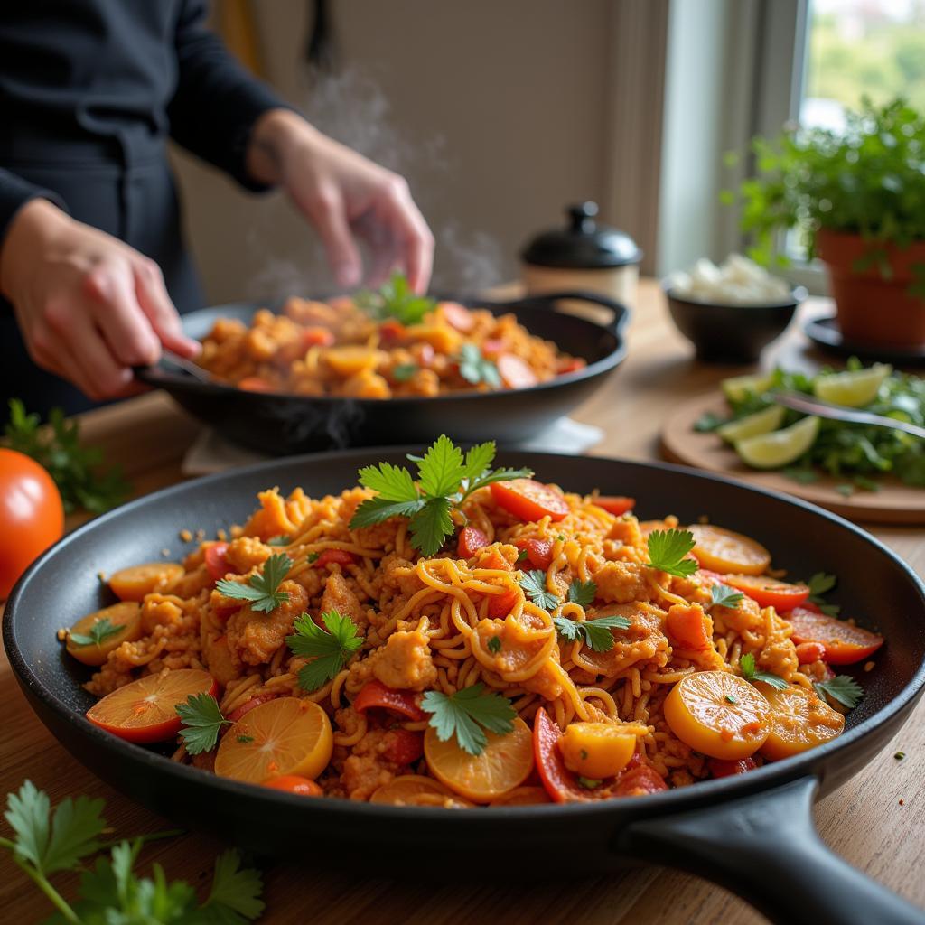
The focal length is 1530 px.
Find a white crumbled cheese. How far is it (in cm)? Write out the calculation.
Position in the image: (730, 283)
Endpoints: (669, 279), (789, 285)
Span in the image = √((789 - 669)² + (285 - 279)²) = 120 px
Physical span ≈ 10.4 cm
Depth = focal length × physical span / span in the image = 1530 × 10.4 / 120 = 132.6 cm
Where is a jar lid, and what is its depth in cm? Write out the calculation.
Position in the image: (582, 243)
Endpoints: (527, 245), (634, 242)
Span in the image = √((634 - 527)² + (245 - 242)²) = 107 px
Physical span ≈ 9.9 cm
Depth = focal length × physical span / span in the image = 1530 × 9.9 / 107 = 141.6 cm
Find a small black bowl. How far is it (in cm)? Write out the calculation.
Position in the image: (732, 326)
Endpoints: (678, 329), (789, 322)
Span in the image = √((789 - 678)² + (329 - 322)²) = 111 px
Physical span ≈ 9.3 cm
Depth = focal length × physical span / span in the image = 1530 × 9.3 / 111 = 128.2 cm
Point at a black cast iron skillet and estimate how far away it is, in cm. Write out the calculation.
Position in the image: (406, 415)
Endpoints: (144, 381), (624, 355)
Span in the image = √((624 - 144)² + (381 - 355)²) = 481 px
Physical span ≈ 31.8 cm
Depth = focal length × physical span / span in the image = 1530 × 31.8 / 481 = 101.2 cm
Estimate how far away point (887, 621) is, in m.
0.811
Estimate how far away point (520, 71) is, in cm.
182.2
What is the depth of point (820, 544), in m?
0.867
